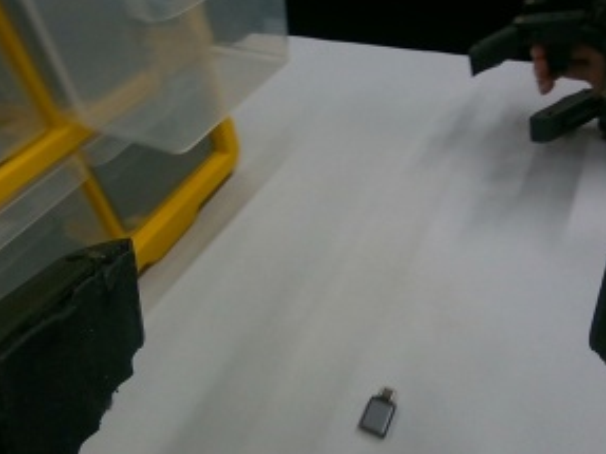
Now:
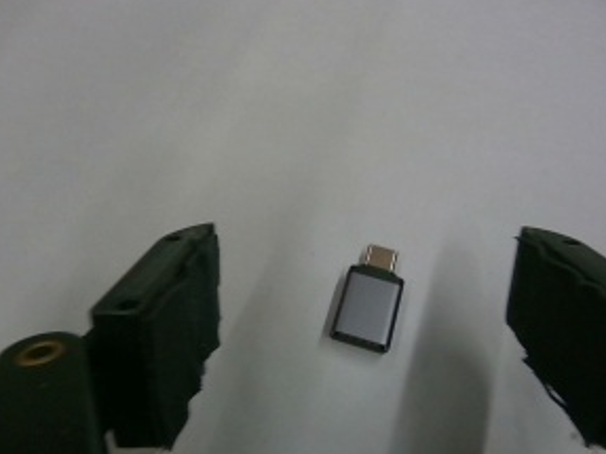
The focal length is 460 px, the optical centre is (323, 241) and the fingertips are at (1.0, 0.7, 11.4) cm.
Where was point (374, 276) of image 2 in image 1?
[382, 402]
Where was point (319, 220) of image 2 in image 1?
[361, 372]
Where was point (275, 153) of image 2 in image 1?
[342, 335]
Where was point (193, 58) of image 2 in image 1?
[306, 283]
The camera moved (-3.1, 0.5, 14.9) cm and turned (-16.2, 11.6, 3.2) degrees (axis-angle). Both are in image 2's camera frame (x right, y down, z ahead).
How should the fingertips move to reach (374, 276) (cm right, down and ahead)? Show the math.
In image 1: (382, 402)
Lens distortion: small
Without the rotation = (382, 402) rotated by (16.2, -11.6, -3.2) degrees = (292, 264)
Parallax in x = 292 − 374 = -82 px
Pixels from centre = 292 − 323 = -31 px
Depth = (focal length × move right − pixels from centre × move ahead) ÷ parallax = (460 × (-3.1) − (-31) × 14.9) ÷ (-82) = (-1426 − (-461.9)) ÷ (-82) = -964.1 ÷ (-82) = 11.8 cm
Right of the camera = (x − centre x) × depth ÷ focal length = (374 − 323) × 11.8 ÷ 460 = 1.3 cm
Down from the camera = (y − centre y) × depth ÷ focal length = (276 − 241) × 11.8 ÷ 460 = 0.9 cm
Offset = (right, down, depth) − fingertips = (1.3, 0.9, 11.8) − (1.0, 0.7, 11.4) = (0.3, 0.2, 0.4) cm
Between the fingers? yes
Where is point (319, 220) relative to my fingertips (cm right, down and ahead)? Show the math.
In image 1: (361, 372)
Lens distortion: small
Without the rotation = (361, 372) rotated by (16.2, -11.6, -3.2) degrees = (271, 239)
Parallax in x = 271 − 319 = -48 px
Pixels from centre = 271 − 323 = -52 px
Depth = (focal length × move right − pixels from centre × move ahead) ÷ parallax = (460 × (-3.1) − (-52) × 14.9) ÷ (-48) = (-1426 − (-774.8)) ÷ (-48) = -651.2 ÷ (-48) = 13.6 cm
Right of the camera = (x − centre x) × depth ÷ focal length = (319 − 323) × 13.6 ÷ 460 = -0.1 cm
Down from the camera = (y − centre y) × depth ÷ focal length = (220 − 241) × 13.6 ÷ 460 = -0.6 cm
Offset = (right, down, depth) − fingertips = (-0.1, -0.6, 13.6) − (1.0, 0.7, 11.4) = (-1.1, -1.3, 2.2) cm
Between the fingers? no
